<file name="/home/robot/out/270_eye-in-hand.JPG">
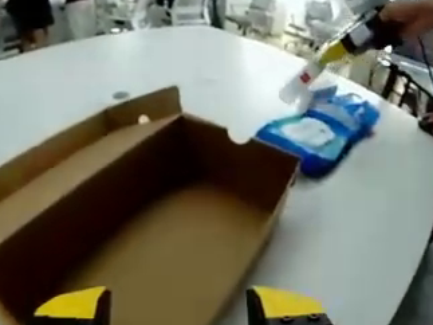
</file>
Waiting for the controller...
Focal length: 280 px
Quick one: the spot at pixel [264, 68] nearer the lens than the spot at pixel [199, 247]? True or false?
False
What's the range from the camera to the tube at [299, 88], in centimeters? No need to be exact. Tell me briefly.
43 centimeters or so.
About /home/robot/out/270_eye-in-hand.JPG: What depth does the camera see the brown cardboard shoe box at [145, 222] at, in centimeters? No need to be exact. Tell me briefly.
Its depth is about 31 centimeters.
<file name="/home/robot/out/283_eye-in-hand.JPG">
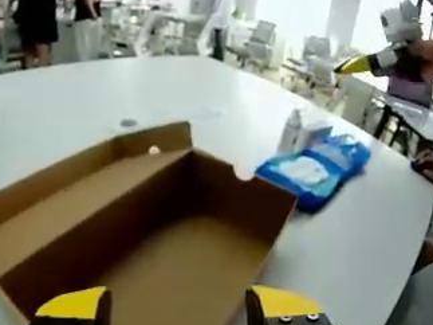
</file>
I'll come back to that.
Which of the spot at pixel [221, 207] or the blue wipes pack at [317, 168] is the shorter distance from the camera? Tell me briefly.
Pretty sure it's the spot at pixel [221, 207].
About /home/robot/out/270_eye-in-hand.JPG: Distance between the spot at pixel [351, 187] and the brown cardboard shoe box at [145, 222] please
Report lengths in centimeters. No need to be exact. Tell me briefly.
That's roughly 31 centimeters.
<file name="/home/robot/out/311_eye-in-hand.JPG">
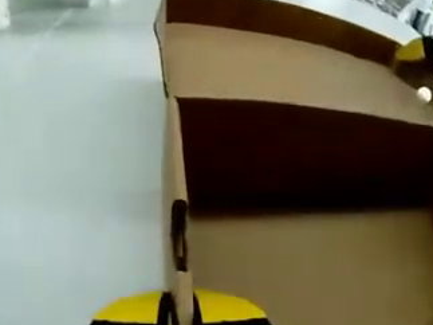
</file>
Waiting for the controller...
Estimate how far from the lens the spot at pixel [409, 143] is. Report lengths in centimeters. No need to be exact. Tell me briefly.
It's roughly 19 centimeters from the lens.
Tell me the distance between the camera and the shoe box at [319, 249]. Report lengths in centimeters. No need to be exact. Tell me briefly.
That's 19 centimeters.
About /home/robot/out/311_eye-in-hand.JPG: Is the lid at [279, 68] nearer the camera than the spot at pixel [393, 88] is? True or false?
True
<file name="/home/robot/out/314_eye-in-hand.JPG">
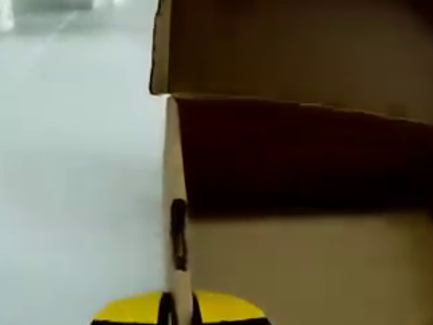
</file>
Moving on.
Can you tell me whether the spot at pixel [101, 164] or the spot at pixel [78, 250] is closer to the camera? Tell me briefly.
Going with the spot at pixel [78, 250].
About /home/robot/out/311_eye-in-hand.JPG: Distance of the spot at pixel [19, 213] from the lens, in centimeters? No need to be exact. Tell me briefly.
That's 17 centimeters.
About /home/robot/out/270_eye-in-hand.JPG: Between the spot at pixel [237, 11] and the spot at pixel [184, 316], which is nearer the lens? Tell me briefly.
Pretty sure it's the spot at pixel [184, 316].
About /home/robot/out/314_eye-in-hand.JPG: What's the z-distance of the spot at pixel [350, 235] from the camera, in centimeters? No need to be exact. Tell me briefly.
Its depth is about 21 centimeters.
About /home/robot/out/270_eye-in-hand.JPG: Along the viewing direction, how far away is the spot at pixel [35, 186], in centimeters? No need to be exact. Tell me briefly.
Around 28 centimeters.
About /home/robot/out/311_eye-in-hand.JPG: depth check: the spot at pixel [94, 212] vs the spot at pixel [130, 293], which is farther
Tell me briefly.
The spot at pixel [94, 212] is deeper.
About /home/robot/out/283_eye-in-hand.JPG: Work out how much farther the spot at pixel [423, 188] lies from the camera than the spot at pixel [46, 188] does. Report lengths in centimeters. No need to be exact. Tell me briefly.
Around 28 centimeters deeper.
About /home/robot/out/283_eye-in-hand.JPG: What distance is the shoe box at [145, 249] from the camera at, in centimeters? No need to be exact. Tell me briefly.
Looks like 33 centimeters.
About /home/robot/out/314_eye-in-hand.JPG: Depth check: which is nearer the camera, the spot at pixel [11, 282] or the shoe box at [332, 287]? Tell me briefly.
Going with the spot at pixel [11, 282].
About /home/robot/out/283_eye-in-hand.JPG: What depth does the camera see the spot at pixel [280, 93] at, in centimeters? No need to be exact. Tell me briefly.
About 102 centimeters from the camera.
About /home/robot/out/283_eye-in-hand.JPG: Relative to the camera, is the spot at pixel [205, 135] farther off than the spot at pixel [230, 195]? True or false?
True
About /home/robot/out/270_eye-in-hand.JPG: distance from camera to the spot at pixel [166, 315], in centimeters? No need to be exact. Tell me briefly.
I'd estimate 23 centimeters.
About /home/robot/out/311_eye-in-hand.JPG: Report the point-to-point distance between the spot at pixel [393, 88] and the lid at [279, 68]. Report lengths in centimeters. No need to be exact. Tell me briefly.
roughly 14 centimeters
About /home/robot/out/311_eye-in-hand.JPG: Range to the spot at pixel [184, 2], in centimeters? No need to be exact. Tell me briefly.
I'd say 23 centimeters.
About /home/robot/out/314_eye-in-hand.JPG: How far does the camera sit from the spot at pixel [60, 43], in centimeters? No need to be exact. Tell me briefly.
Roughly 33 centimeters from the viewpoint.
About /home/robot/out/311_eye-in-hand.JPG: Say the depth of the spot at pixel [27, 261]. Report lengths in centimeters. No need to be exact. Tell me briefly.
The depth is 15 centimeters.
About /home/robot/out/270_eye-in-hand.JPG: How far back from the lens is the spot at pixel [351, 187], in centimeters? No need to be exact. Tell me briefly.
Around 41 centimeters.
